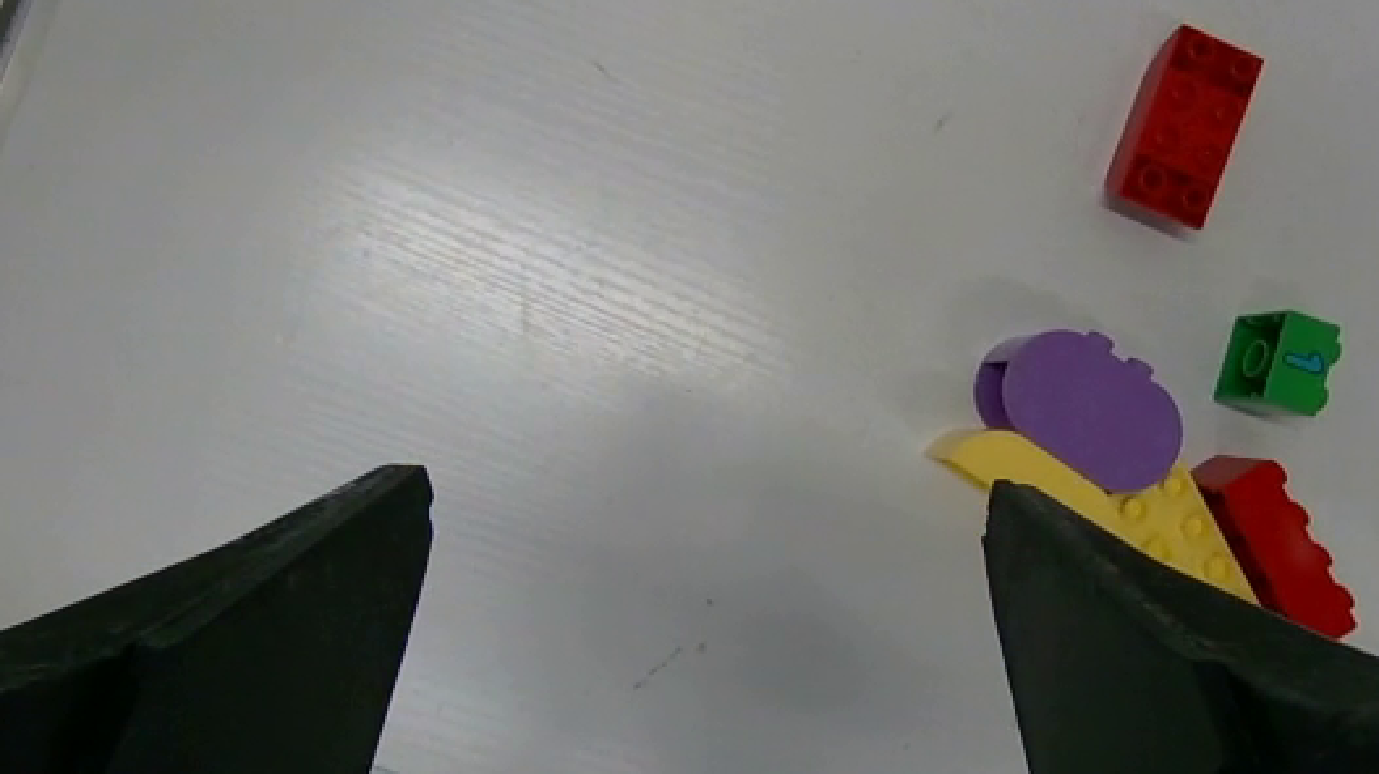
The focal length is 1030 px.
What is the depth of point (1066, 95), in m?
0.360
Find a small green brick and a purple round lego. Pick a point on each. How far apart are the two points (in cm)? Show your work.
Small green brick: at (1280, 354), depth ≈ 33.3 cm
Purple round lego: at (1061, 388), depth ≈ 32.6 cm
Gap across the image ≈ 7.5 cm
Depth gap = 33.3 − 32.6 = 0.7 cm
Distance = √(gap across the image² + depth gap²) = √(7.5² + 0.7²) = 7.5 cm
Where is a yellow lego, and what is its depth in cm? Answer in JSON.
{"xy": [1165, 519], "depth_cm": 34.0}
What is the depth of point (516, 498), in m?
0.343
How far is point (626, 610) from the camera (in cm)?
34.5
